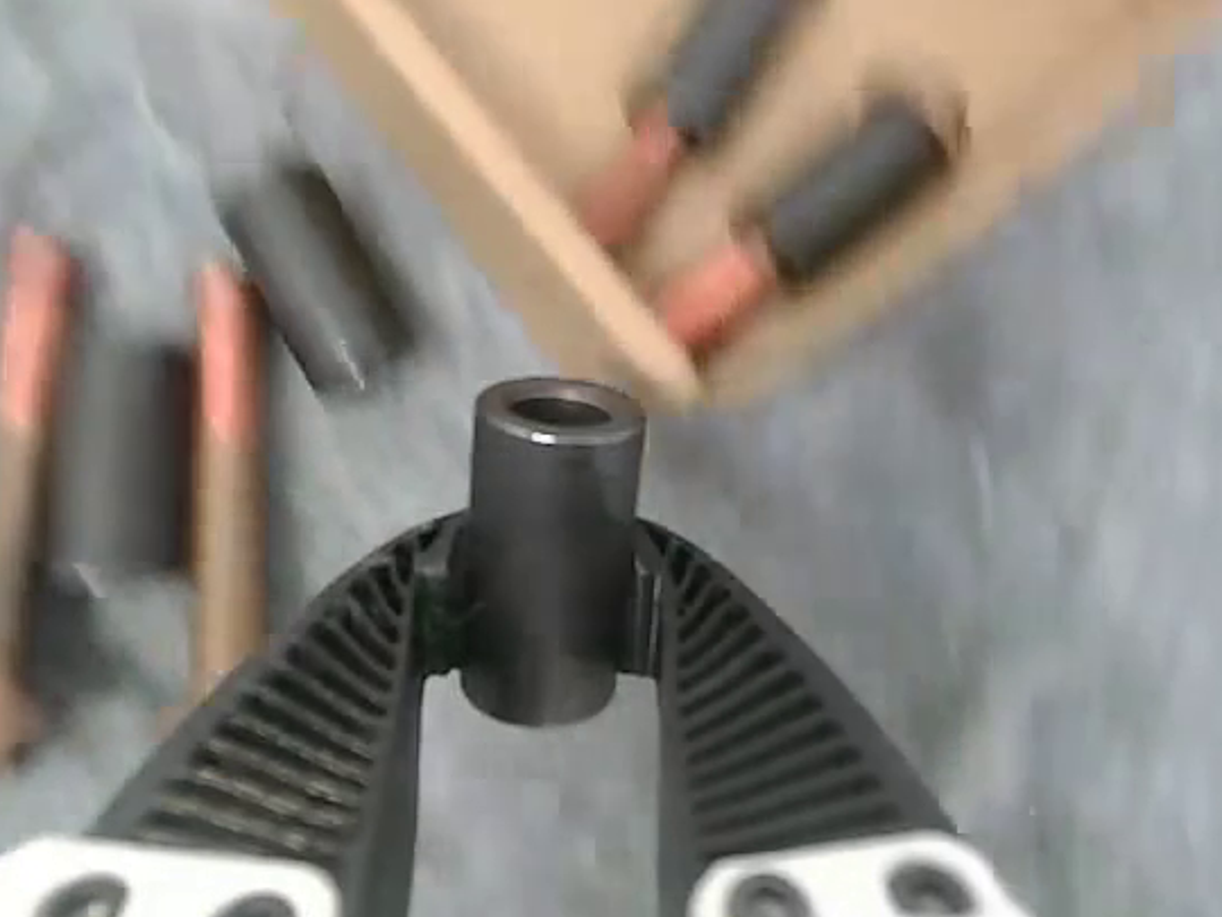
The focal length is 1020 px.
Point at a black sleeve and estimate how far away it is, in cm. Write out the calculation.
Position in the image: (551, 542)
Opposite edges: (547, 379), (550, 723)
Span in the image = √((550 - 547)² + (723 - 379)²) = 344 px
Actual span ≈ 3.9 cm
Distance from the camera = focal length × actual span / span in the image = 1020 × 3.9 / 344 = 11.6 cm
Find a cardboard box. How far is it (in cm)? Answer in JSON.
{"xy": [435, 109], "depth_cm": 14.1}
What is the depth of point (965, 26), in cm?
20.2
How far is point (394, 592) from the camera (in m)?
0.110
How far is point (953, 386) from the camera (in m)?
0.186
